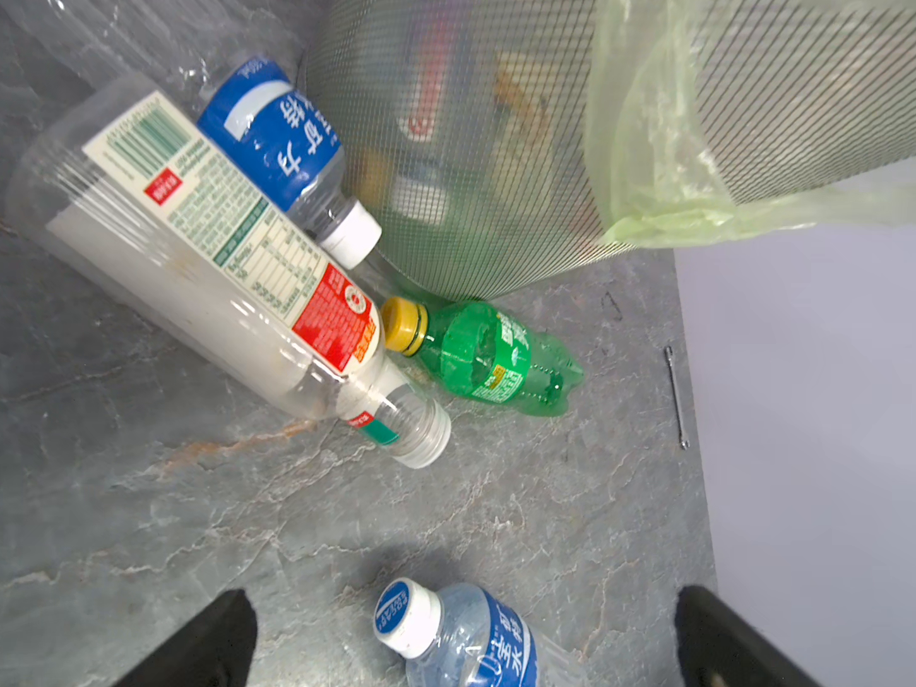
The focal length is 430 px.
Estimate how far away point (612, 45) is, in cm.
13.2
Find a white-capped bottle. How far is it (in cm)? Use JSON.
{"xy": [129, 196], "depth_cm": 13.8}
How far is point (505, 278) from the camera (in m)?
0.270
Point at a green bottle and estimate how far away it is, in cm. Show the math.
Pixel: (500, 364)
Endpoints: (457, 394), (499, 311)
Size in the image = sqrt((499 - 457)^2 + (394 - 311)^2) = 93 px
Physical size ≈ 5.7 cm
Depth = focal length * physical size / size in the image = 430 * 5.7 / 93 = 26.4 cm
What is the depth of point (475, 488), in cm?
31.4
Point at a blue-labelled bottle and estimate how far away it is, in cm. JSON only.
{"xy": [492, 677], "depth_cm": 21.5}
